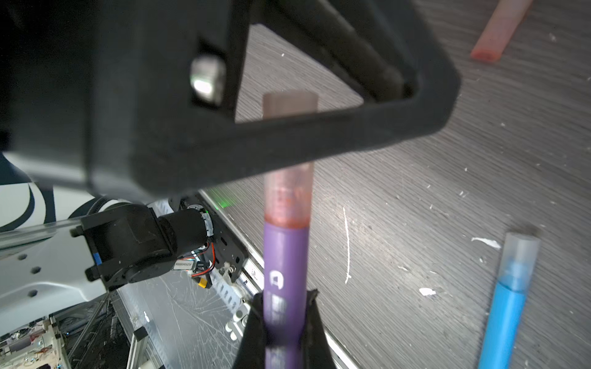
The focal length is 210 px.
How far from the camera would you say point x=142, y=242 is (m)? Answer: Relative to the camera, point x=142, y=242 sits at a depth of 0.236 m.
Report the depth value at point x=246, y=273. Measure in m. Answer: The distance between the camera and point x=246, y=273 comes out to 0.317 m.
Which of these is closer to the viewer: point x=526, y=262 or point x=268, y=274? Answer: For point x=526, y=262 versus point x=268, y=274, closer to the camera is point x=268, y=274.
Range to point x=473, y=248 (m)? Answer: Seen from the camera, point x=473, y=248 lies at a depth of 0.160 m.
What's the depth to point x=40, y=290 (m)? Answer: Seen from the camera, point x=40, y=290 lies at a depth of 0.182 m.
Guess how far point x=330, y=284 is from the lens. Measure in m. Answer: The distance between the camera and point x=330, y=284 comes out to 0.236 m.
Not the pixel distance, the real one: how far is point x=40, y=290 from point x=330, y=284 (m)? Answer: Point x=40, y=290 and point x=330, y=284 sit about 0.274 m from each other.
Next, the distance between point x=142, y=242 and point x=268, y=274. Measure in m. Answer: The segment joining point x=142, y=242 and point x=268, y=274 has a length of 0.233 m.
